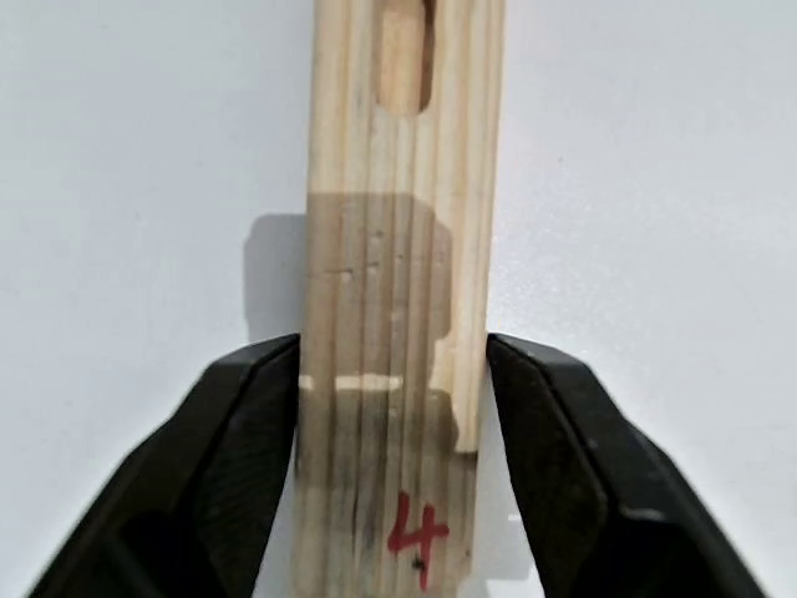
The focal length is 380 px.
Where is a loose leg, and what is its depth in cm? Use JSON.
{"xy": [400, 223], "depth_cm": 8.4}
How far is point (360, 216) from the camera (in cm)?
8.2
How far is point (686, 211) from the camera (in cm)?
10.7
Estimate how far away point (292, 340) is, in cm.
9.0
